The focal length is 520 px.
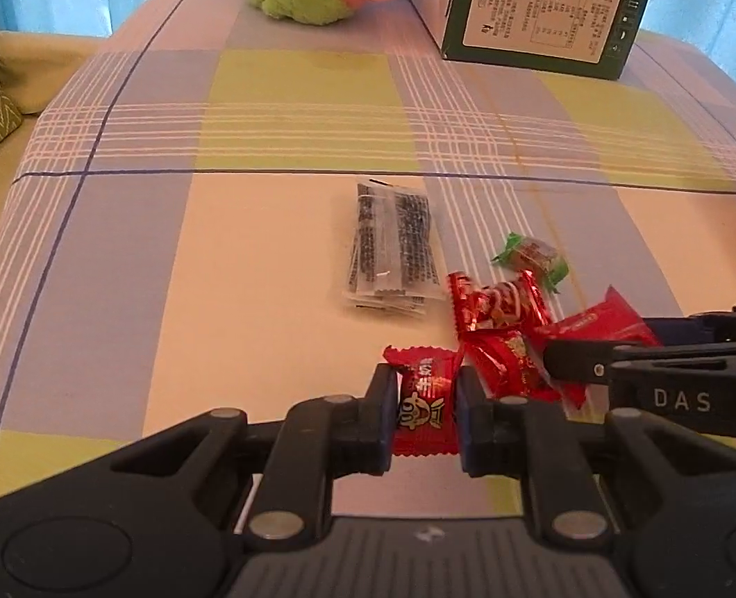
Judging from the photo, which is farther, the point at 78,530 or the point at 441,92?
the point at 441,92

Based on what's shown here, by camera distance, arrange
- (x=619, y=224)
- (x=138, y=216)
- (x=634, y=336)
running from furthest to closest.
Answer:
1. (x=619, y=224)
2. (x=138, y=216)
3. (x=634, y=336)

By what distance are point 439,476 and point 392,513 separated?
0.026 m

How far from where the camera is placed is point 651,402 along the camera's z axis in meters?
0.152

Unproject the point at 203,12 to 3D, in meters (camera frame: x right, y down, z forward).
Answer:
(-0.179, -0.290, 0.462)

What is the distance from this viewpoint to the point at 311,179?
31.3cm

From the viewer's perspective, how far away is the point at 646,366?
0.511 feet

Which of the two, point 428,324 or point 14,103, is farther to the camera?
point 14,103

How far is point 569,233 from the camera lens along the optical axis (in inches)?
12.17

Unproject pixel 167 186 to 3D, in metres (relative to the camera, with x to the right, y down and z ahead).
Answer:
(-0.124, -0.066, 0.296)

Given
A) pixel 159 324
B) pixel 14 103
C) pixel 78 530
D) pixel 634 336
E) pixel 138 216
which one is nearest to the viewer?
pixel 78 530

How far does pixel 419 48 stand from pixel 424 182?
205 millimetres

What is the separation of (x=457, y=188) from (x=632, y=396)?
19.7cm

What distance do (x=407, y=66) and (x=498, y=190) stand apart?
170 millimetres

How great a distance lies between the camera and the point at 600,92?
0.441 meters

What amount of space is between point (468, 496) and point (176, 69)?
0.380 m

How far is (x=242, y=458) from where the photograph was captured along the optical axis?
0.093 m

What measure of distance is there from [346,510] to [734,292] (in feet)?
0.943

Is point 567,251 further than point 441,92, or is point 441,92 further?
point 441,92

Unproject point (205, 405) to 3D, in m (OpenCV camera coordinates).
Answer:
(-0.071, 0.047, 0.216)

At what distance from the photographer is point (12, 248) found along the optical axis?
25.3 cm

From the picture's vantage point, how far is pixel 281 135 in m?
0.337

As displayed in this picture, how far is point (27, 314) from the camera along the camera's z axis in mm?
229
